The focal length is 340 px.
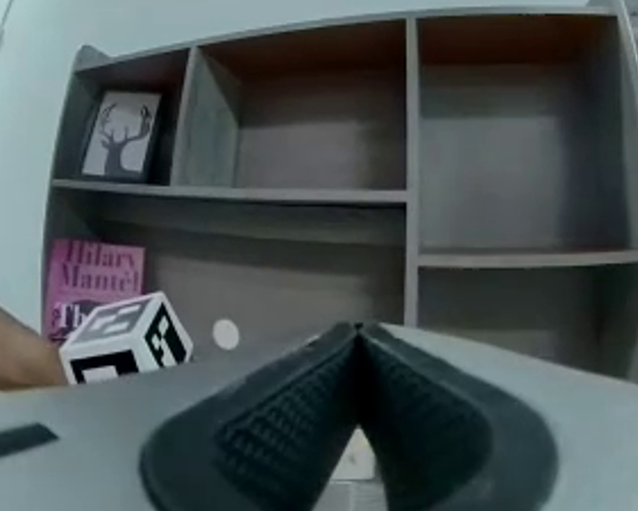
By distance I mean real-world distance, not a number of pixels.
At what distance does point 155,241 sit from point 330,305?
341mm

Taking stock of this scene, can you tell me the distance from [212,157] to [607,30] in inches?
22.31

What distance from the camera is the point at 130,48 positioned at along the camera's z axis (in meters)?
0.656

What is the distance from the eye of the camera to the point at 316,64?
45.9 cm

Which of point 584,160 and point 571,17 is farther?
point 584,160

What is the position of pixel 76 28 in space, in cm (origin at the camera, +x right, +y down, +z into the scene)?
(-72.7, -59.2, 74.2)

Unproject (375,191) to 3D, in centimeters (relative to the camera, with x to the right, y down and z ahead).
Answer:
(6.0, -6.6, 35.5)

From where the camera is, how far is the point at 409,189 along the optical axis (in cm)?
33.6

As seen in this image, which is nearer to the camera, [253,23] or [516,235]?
[516,235]

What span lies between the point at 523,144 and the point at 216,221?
1.567ft

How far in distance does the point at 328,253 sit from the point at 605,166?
0.395 meters

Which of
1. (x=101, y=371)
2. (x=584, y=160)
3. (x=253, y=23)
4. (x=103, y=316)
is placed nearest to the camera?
(x=101, y=371)

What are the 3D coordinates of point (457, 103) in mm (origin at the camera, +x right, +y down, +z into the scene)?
(196, -209, 424)

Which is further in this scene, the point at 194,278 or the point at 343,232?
the point at 194,278

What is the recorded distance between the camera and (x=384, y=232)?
1.537 feet

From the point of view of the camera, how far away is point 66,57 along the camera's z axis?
29.60 inches

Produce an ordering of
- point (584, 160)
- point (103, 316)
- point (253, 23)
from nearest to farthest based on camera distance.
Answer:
1. point (103, 316)
2. point (584, 160)
3. point (253, 23)

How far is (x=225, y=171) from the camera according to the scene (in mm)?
533

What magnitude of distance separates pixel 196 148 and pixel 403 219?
305mm

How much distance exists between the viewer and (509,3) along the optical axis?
388mm

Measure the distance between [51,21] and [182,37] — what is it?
68.0 centimetres

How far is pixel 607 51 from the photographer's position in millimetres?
275

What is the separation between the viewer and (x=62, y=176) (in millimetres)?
554
